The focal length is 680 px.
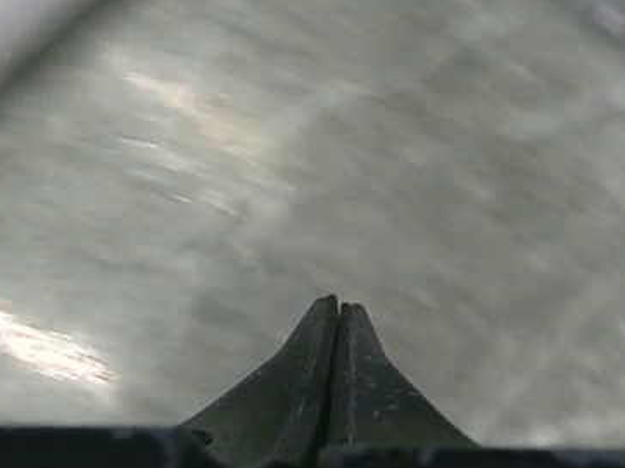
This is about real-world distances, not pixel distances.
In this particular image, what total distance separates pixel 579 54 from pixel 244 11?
0.14m

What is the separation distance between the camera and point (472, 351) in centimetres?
27.2

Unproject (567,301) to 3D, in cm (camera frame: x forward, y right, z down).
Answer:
(27.7, 10.8, 2.8)

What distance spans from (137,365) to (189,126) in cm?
9.0

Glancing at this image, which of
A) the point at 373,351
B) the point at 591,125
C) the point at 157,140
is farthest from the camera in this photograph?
the point at 591,125

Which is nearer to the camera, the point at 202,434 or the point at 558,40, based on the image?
the point at 202,434

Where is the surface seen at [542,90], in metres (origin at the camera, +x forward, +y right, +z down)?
(0.272, 0.095, -0.059)

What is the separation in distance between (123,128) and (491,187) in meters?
0.14

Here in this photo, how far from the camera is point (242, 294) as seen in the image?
259 millimetres

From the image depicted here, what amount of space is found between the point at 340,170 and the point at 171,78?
0.233ft

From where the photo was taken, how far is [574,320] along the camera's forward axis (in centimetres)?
27.8

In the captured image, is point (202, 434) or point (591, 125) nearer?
point (202, 434)

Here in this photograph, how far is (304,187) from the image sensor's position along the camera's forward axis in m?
0.26

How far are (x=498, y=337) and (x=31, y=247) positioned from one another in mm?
182

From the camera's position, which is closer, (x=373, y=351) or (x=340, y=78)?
(x=373, y=351)

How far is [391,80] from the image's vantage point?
0.865 feet

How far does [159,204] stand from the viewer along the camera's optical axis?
254 millimetres

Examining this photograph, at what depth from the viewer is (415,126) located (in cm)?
26.6

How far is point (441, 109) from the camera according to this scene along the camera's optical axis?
0.876 ft

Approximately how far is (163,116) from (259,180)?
0.04m

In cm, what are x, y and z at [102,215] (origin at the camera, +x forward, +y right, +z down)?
(25.1, -7.5, -0.7)

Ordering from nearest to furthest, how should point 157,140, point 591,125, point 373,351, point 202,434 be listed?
point 202,434
point 373,351
point 157,140
point 591,125

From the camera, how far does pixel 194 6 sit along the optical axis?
0.829ft
